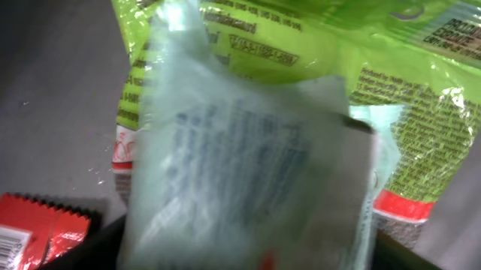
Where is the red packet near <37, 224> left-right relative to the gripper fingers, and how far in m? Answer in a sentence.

The arm's lateral step to align the jaws with the red packet near <37, 224> is 0.073 meters left.

